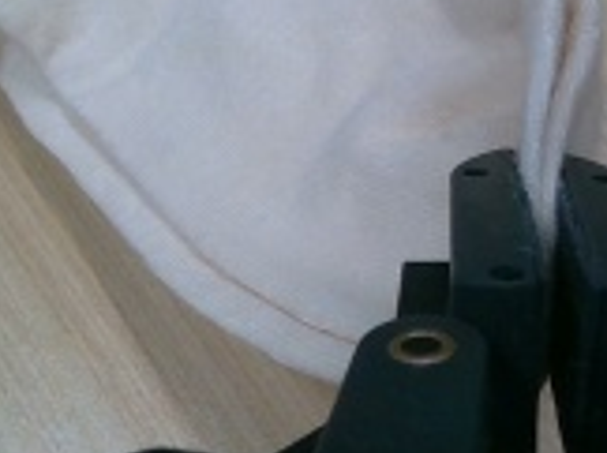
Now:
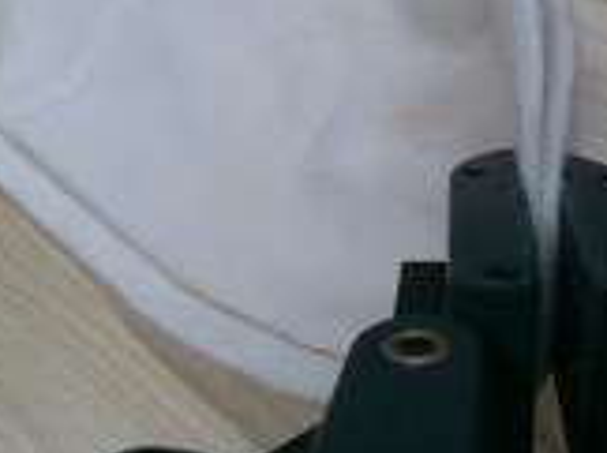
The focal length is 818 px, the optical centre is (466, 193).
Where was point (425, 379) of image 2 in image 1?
on the gripper
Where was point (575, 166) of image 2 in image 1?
on the gripper
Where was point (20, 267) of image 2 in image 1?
out of view
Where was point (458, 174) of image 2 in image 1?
on the gripper
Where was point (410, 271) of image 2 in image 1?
on the gripper
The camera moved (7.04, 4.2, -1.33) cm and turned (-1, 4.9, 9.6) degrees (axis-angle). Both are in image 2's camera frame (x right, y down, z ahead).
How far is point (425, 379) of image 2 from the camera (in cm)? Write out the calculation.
Match in image 1: it moves with the camera, so can't triangulate
Depth ≈ 6.7 cm
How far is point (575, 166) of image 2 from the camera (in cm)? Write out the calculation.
Match in image 1: it moves with the camera, so can't triangulate
Depth ≈ 10.0 cm
